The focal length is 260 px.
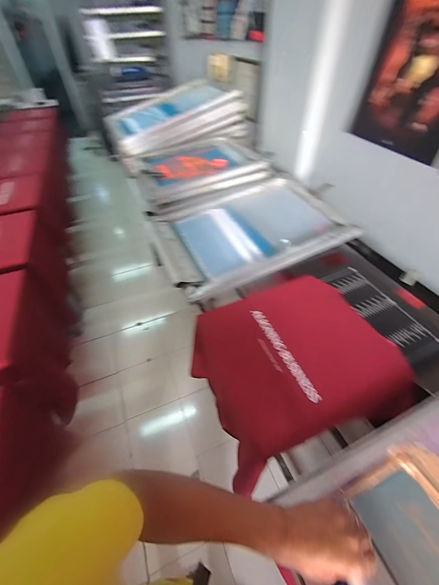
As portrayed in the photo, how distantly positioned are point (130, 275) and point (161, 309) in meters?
0.36

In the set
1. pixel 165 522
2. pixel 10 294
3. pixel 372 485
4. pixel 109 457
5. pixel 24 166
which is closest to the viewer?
pixel 165 522

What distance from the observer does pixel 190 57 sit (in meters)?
1.83

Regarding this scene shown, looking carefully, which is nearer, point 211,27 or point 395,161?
point 395,161

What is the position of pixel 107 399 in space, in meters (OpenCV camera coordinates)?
(-0.603, 0.579, 1.389)

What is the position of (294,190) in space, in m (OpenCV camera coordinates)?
(0.318, -0.433, 1.093)

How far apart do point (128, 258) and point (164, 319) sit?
0.79m

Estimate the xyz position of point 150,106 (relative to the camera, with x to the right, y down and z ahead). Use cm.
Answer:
(-39.5, -106.2, 147.0)

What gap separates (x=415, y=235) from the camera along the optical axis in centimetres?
103.4

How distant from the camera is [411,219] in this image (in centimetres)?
100.9

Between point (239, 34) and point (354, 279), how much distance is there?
4.479 feet

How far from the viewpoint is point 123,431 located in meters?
1.27

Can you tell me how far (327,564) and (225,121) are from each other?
1610mm

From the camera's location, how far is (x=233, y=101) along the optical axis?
51.41 inches

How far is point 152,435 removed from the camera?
1276mm

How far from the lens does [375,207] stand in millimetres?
1083

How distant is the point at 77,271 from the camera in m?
1.89

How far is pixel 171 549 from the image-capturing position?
1.01 metres

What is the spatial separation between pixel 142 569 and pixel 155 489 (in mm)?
1007

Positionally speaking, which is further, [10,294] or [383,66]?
[10,294]

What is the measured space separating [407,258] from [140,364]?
149.5cm

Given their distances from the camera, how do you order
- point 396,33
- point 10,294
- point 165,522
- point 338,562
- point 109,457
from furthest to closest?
point 109,457
point 10,294
point 396,33
point 165,522
point 338,562

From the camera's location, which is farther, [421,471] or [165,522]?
[421,471]
